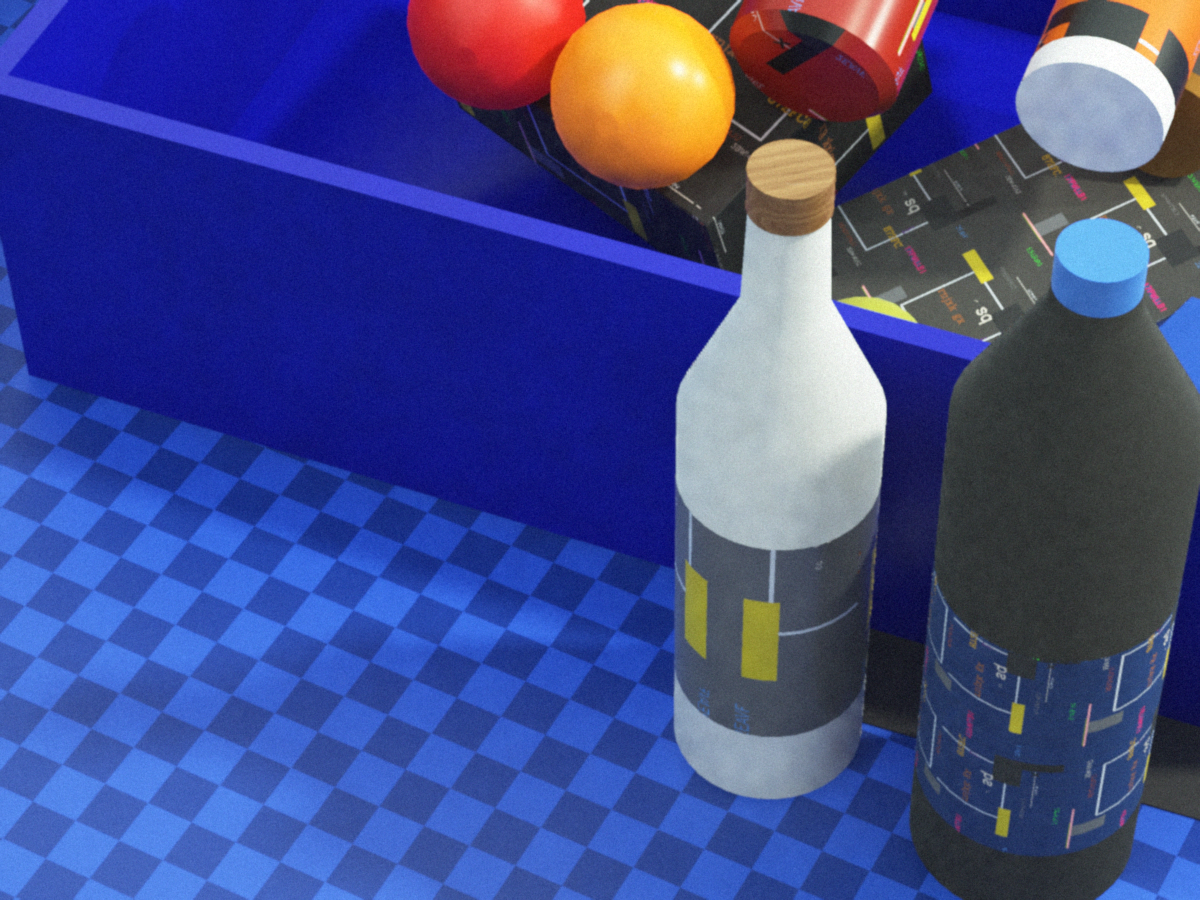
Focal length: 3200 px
Of the spot at (x=318, y=591) and the bottle seen at (x=777, y=506), nearest the camera position is the bottle seen at (x=777, y=506).
Along the camera's viewing axis, the spot at (x=279, y=419) is 1.38 m out.
Of the spot at (x=414, y=68) and the spot at (x=541, y=291), the camera is farther from the spot at (x=414, y=68).
The camera sees the spot at (x=309, y=59) at a depth of 1.58 m.
From where the picture was taken, the spot at (x=558, y=724) is about 1.30 m away.
The camera is separated from the spot at (x=1032, y=142) by 1.43 m.
The distance of the spot at (x=1032, y=142) from the bottle seen at (x=777, y=506) is about 0.36 m.
